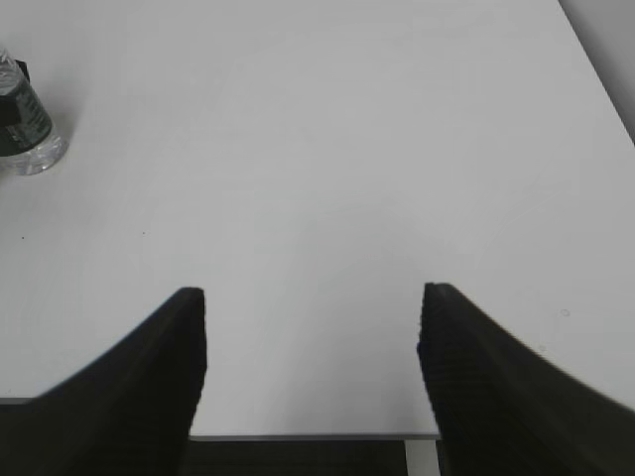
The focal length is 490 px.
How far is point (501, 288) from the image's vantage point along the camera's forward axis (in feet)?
1.29

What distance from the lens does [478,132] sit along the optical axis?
1.623ft

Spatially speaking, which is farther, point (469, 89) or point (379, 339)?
point (469, 89)

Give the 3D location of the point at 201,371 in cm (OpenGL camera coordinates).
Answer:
(-2.8, -3.6, -11.6)

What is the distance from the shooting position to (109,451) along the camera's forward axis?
0.222 feet

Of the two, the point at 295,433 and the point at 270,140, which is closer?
the point at 295,433

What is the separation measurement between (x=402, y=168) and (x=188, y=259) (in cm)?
21.4

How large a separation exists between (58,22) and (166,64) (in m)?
0.17

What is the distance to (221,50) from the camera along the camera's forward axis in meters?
0.57

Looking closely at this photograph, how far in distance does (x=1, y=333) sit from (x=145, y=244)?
120 mm

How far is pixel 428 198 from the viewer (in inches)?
17.49

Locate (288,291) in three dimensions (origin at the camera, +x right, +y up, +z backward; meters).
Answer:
(-0.025, -0.057, -0.389)

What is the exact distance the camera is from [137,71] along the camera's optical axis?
21.45 inches

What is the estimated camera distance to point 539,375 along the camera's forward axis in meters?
0.08

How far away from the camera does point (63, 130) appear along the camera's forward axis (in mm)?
490

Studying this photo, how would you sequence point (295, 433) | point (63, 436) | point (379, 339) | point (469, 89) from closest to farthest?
1. point (63, 436)
2. point (295, 433)
3. point (379, 339)
4. point (469, 89)

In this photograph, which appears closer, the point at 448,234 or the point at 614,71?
the point at 448,234

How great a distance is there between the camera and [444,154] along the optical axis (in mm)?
477

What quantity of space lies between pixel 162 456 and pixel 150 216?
1.191 ft

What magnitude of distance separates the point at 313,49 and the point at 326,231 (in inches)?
10.16

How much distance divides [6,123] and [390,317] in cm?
34.7

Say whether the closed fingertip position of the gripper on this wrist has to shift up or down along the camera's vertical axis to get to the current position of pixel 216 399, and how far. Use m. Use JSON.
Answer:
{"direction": "down", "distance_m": 0.100}

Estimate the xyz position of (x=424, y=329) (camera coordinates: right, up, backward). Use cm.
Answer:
(2.5, -2.6, -11.7)

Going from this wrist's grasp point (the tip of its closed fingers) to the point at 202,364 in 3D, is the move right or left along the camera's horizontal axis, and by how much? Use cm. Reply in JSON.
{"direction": "left", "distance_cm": 2.7}

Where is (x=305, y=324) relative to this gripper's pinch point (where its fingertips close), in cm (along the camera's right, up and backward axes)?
(-1.0, -5.5, -25.2)

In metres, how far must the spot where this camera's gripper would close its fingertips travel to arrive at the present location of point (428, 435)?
0.25

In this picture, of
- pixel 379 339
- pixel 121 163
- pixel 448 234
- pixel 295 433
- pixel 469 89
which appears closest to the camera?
pixel 295 433
